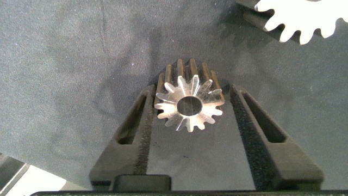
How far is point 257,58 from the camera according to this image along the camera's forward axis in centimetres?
11.4

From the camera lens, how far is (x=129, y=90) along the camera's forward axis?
127mm

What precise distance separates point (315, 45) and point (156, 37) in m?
0.100

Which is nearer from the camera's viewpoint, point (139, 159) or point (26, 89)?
point (139, 159)

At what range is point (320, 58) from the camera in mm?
115

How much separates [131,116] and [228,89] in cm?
7.1

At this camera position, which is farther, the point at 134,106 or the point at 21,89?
the point at 21,89

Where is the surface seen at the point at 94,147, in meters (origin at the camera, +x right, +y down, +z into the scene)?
(-0.075, 0.044, 0.161)

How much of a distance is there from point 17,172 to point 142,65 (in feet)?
0.859

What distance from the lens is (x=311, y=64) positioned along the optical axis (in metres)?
0.117

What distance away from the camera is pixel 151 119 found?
97mm

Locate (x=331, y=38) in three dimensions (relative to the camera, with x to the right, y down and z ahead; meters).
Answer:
(0.095, -0.037, 0.107)

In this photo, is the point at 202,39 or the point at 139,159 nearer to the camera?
the point at 139,159

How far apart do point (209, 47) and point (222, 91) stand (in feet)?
0.115

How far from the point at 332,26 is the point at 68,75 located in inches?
5.86

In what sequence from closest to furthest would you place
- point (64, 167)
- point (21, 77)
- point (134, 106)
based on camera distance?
point (134, 106) < point (21, 77) < point (64, 167)

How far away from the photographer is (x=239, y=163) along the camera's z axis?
17.4 centimetres

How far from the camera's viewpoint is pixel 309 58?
11.4 cm

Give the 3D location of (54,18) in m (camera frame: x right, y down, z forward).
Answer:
(-0.070, -0.046, 0.101)

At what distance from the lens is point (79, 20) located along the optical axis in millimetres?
101

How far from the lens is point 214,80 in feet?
0.349

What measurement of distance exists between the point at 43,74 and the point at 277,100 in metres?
0.169

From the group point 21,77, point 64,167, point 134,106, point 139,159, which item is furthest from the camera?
point 64,167
